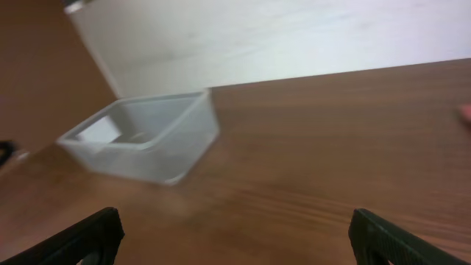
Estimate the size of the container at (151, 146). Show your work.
Physical size ≈ 32.6 cm
Edge pixels: (67, 149), (217, 135)
Size in the image = sqrt((217 - 67)^2 + (149 - 135)^2) = 151 px
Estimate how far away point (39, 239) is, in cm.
41.5
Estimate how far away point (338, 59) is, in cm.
57.3
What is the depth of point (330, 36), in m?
0.551
